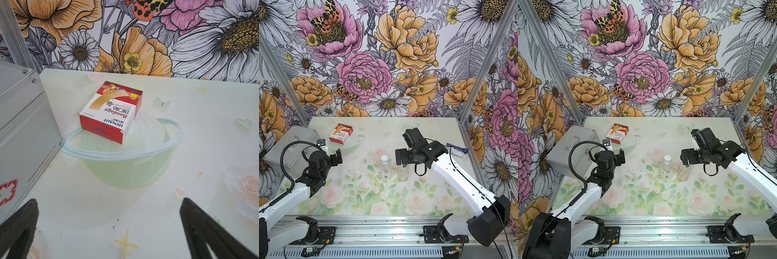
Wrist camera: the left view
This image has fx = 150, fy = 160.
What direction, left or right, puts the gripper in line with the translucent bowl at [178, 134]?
right
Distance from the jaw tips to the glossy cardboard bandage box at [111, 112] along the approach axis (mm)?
228
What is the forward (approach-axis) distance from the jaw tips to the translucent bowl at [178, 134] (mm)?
225
